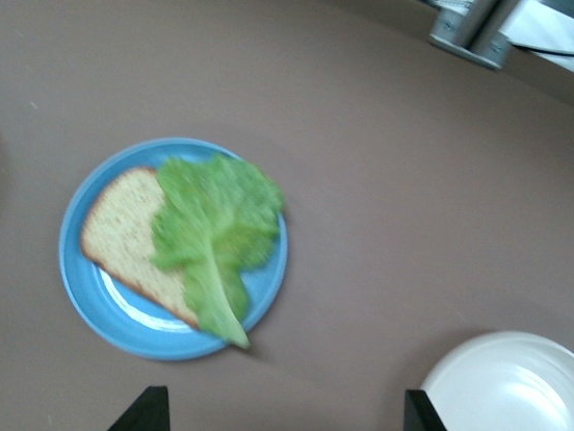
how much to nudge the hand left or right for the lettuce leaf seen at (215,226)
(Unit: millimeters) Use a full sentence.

The horizontal offset in the image from the tool tip to the lettuce leaf seen at (215,226) is 73 millimeters left.

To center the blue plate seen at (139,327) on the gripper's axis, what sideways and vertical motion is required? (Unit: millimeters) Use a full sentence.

To center the blue plate seen at (139,327) on the tool axis, the gripper moves 143 millimeters left and 29 millimeters down.

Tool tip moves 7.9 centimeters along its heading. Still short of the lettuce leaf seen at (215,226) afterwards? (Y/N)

Y

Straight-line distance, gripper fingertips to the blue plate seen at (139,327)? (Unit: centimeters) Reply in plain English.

Straight-line range from the fingertips to the blue plate seen at (139,327): 23.9 centimeters.

